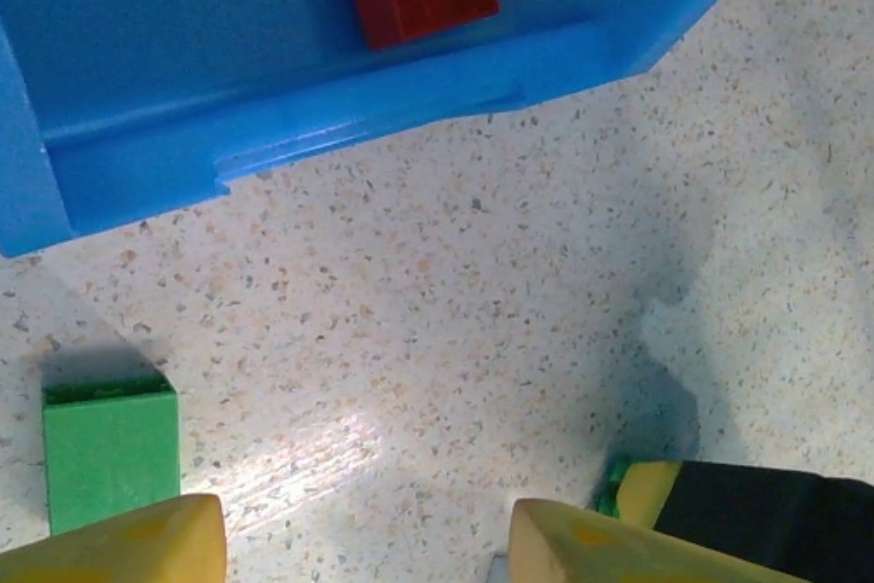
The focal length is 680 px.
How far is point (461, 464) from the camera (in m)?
0.234
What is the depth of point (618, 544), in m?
0.074
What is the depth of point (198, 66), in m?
0.170
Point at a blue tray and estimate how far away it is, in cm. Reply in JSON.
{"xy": [120, 44], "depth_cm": 16.2}
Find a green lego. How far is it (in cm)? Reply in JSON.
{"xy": [111, 435], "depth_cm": 16.4}
